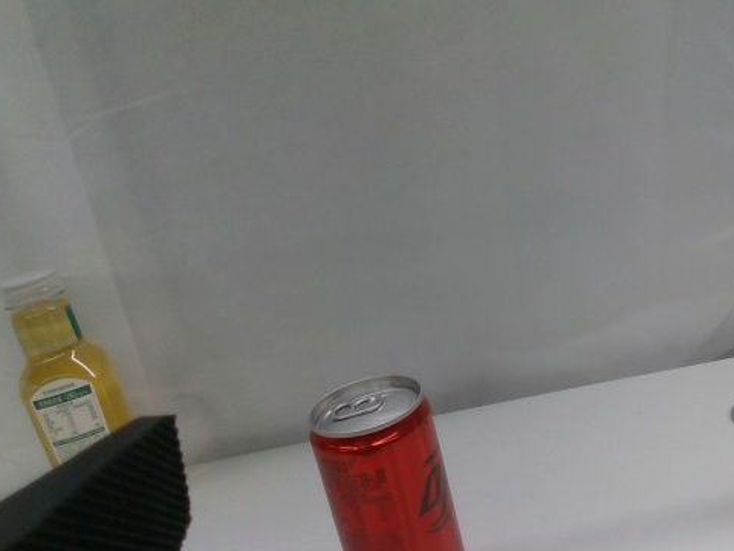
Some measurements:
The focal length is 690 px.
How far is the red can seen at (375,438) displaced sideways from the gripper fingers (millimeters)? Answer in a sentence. To line the gripper up with the red can seen at (375,438), it needs to move 37 mm left.
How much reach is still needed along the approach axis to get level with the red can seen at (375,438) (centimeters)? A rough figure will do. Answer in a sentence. The fingertips would draw level with the red can seen at (375,438) after a forward move of 15 cm.
